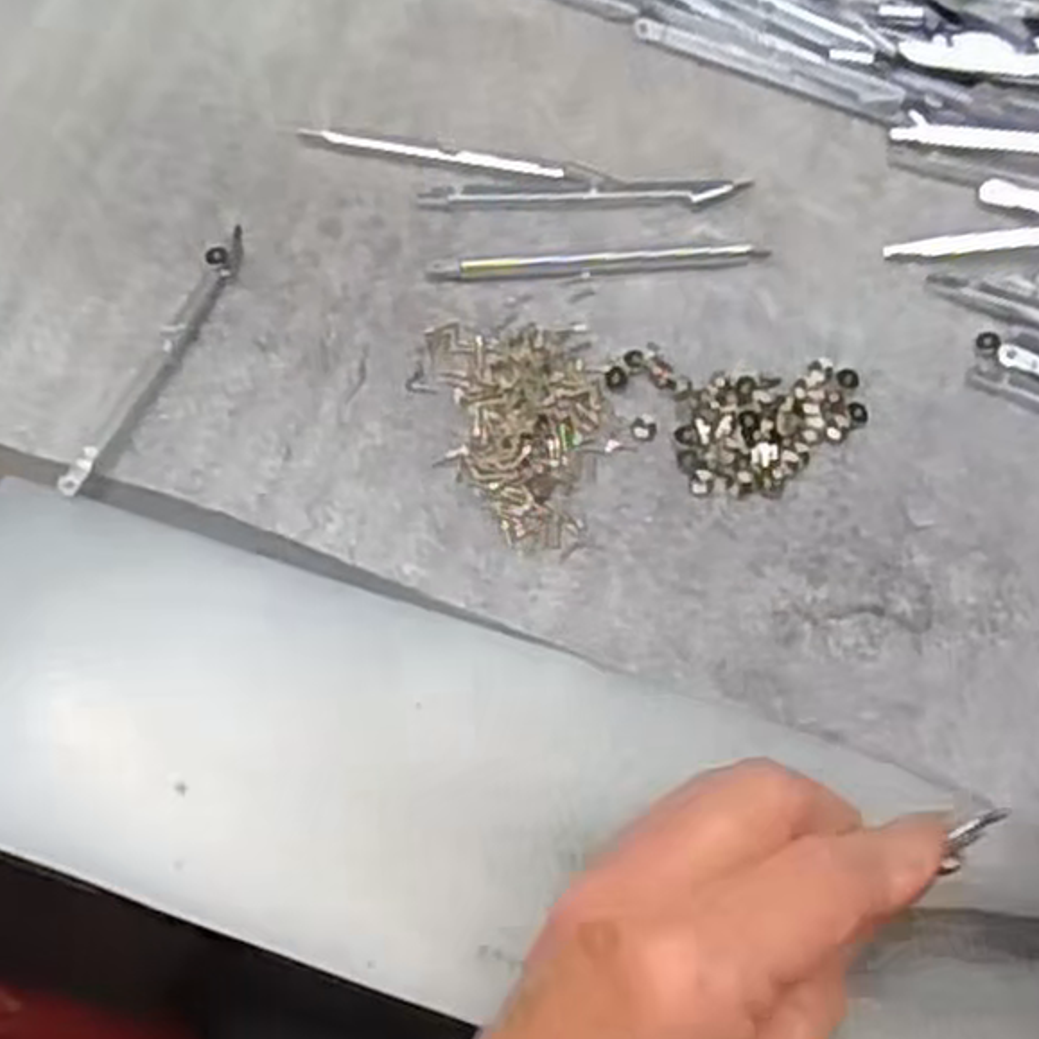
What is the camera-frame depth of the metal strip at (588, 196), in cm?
37.1
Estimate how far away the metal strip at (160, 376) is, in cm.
35.7
